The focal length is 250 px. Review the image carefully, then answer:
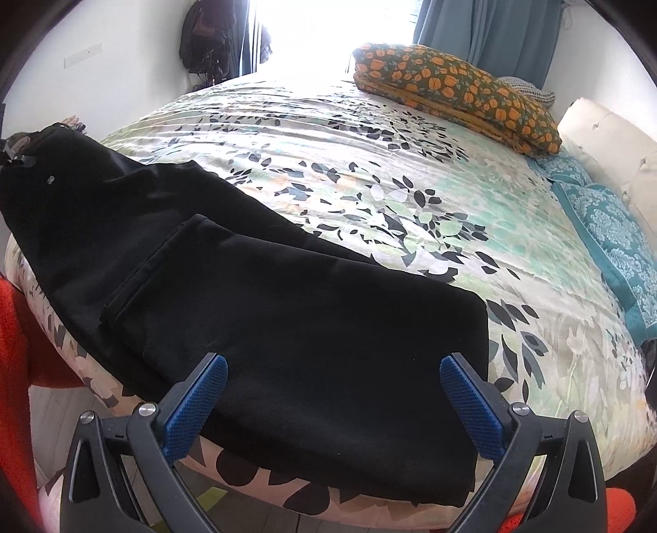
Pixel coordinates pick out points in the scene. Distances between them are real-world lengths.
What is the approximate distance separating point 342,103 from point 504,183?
528 mm

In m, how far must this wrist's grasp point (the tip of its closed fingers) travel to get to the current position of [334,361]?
0.04

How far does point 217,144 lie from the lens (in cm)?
37.5

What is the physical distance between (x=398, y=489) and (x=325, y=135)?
0.54 m

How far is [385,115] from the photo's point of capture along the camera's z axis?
64.8cm

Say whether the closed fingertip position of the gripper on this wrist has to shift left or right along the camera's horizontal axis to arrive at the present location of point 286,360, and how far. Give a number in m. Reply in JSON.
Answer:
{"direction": "left", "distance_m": 0.031}

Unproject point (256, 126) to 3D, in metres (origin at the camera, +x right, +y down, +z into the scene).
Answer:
(-0.159, -0.325, 0.438)

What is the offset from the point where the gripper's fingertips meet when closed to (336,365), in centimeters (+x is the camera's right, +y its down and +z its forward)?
(0.1, 1.9, 3.0)

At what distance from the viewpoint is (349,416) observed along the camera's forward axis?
0.462 feet

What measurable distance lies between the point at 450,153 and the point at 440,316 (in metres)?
0.57

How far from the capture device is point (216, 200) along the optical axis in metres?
0.24

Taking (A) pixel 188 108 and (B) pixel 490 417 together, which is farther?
(A) pixel 188 108

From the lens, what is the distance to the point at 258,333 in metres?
0.16

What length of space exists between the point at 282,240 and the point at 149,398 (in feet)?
0.58

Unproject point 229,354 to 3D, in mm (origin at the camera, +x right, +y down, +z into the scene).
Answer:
(-67, 47, 151)

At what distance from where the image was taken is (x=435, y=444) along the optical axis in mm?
129

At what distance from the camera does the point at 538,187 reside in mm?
561

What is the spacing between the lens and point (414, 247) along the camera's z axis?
0.879 feet

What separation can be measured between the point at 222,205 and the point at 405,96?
3.162 ft

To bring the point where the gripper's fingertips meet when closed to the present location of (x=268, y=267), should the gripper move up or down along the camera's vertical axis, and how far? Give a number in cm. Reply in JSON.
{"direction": "up", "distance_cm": 4.7}

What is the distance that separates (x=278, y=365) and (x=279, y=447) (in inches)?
2.13

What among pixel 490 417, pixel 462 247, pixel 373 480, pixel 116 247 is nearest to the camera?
pixel 490 417

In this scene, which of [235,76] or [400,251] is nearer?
[400,251]

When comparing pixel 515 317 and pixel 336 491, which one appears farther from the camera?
pixel 515 317

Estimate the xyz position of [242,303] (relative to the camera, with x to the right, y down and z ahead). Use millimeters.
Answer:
(-65, 15, 173)

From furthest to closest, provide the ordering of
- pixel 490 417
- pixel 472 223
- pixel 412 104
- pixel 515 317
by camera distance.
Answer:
1. pixel 412 104
2. pixel 472 223
3. pixel 515 317
4. pixel 490 417

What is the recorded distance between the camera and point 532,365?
19.1 centimetres
